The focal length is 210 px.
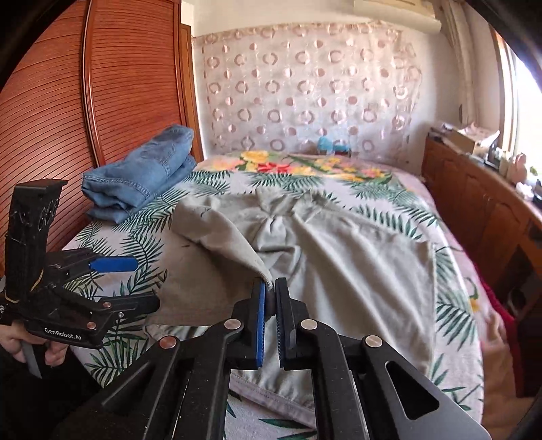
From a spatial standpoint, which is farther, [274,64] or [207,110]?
[207,110]

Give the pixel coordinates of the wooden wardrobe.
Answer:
[67, 117]

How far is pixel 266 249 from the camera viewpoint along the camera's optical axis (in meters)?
0.188

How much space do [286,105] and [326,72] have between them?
0.551 m

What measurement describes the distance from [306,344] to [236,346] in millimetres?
26

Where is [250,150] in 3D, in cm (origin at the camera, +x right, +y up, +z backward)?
(-16.4, 98.3, -233.2)

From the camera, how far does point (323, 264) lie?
0.171m

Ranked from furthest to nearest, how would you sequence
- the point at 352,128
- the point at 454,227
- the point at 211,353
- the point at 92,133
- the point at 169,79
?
the point at 352,128
the point at 454,227
the point at 169,79
the point at 92,133
the point at 211,353

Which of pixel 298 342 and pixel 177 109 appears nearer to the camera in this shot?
pixel 298 342

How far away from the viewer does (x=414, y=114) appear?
1.601 meters

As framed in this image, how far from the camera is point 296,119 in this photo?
2.013 meters

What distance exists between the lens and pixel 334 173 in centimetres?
112.5

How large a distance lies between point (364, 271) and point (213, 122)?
101.57 inches

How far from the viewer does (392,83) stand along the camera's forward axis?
4.908ft

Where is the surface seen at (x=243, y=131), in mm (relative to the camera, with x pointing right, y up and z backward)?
(-244, 1179, -2228)

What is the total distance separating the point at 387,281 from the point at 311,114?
88.17 inches

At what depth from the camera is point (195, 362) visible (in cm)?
6.0

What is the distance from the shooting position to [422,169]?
5.989ft
